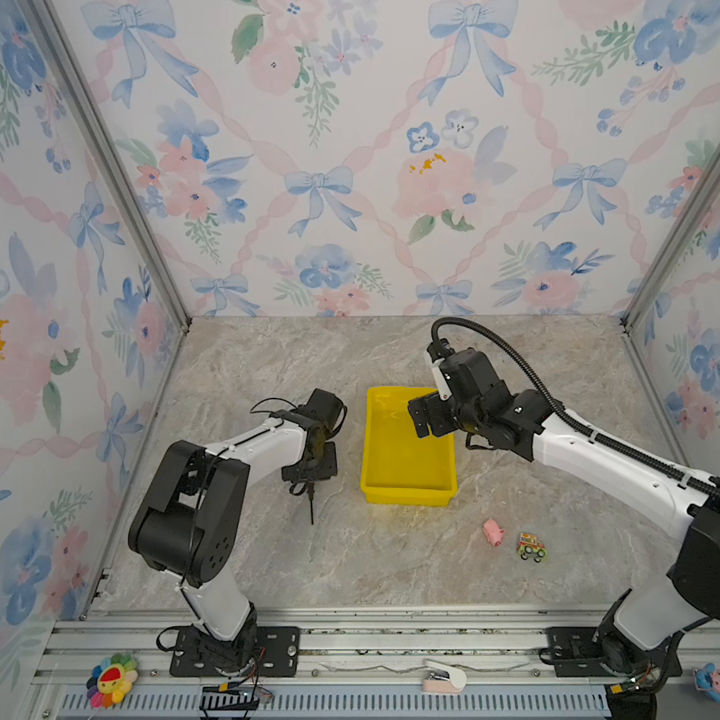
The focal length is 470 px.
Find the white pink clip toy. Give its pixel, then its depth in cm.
(440, 678), 71.7 cm
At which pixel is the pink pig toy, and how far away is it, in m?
(491, 529), 0.860 m
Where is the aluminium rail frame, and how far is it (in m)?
(354, 663), 0.754 m
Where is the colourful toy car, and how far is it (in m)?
(527, 546), 0.840 m
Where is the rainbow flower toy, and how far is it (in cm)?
(114, 677), 72.0 cm
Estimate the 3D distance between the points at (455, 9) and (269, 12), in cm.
29.8
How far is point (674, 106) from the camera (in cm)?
85.1
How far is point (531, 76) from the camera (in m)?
0.82
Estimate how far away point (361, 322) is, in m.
1.23
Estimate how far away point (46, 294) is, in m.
0.76
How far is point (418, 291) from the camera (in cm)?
119.7
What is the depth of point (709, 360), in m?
0.97
